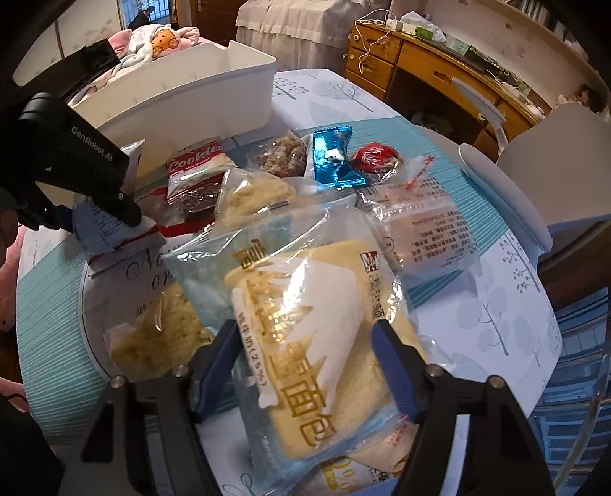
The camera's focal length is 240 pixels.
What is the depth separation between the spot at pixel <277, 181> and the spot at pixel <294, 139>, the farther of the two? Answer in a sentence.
The depth gap between the spot at pixel <277, 181> and the farther spot at pixel <294, 139> is 4.4 cm.

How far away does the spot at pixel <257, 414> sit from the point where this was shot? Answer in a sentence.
From where the picture was taken, the spot at pixel <257, 414> is about 8.8 cm away.

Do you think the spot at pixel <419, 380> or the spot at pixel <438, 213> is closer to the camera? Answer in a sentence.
Comparing the spot at pixel <419, 380> with the spot at pixel <438, 213>, the nearer to the camera is the spot at pixel <419, 380>.

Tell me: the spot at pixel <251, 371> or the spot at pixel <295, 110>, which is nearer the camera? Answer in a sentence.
Of the spot at pixel <251, 371> and the spot at pixel <295, 110>, the shallower in depth is the spot at pixel <251, 371>.

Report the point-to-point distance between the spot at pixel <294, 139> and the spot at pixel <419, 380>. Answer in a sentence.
The 3D distance between the spot at pixel <294, 139> and the spot at pixel <419, 380> comes to 20.5 cm.

